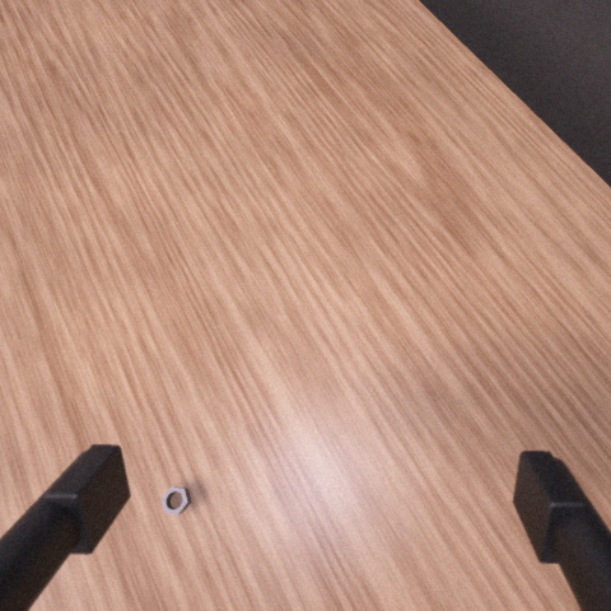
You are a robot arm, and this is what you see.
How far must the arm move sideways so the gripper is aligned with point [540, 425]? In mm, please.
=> Right 92mm.
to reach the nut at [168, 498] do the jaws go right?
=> Nope.
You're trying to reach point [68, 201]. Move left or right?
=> Left.
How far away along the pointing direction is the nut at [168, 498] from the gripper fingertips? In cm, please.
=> 4.7cm.
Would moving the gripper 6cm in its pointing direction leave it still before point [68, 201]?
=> Yep.
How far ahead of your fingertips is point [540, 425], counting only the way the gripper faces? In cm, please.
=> 7.4cm.
